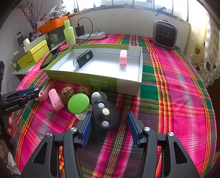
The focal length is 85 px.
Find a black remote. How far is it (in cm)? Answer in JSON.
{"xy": [105, 116], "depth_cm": 10.5}
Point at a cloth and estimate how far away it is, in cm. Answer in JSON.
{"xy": [172, 96], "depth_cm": 13.8}
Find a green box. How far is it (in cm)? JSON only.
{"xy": [96, 81], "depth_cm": 14.6}
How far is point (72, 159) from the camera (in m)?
0.040
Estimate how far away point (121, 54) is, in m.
0.197
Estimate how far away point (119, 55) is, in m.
0.236
